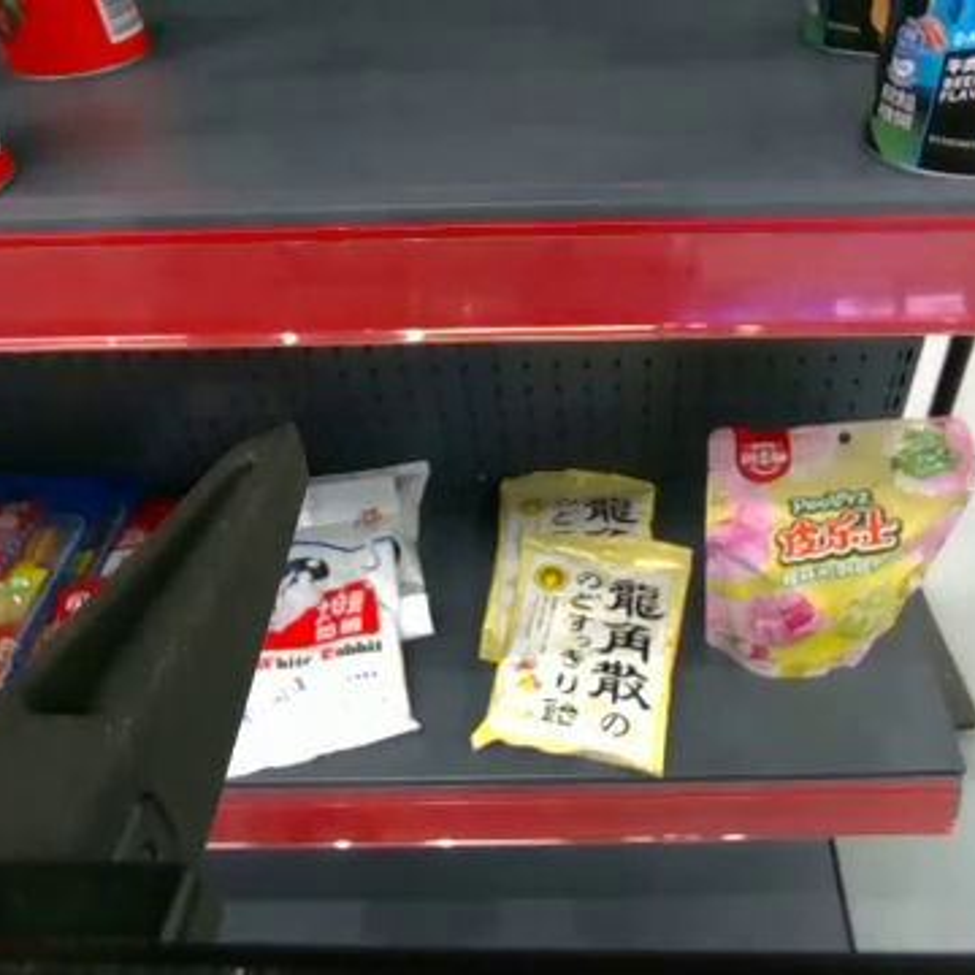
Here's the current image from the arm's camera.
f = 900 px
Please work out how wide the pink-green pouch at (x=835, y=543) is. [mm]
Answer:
approximately 162 mm
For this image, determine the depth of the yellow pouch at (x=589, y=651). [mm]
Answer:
approximately 651 mm
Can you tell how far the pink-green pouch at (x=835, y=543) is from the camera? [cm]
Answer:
approximately 58.5 cm
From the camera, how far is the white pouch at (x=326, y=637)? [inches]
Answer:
approximately 25.5 in
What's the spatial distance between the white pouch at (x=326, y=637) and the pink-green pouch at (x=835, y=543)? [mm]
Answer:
approximately 364 mm
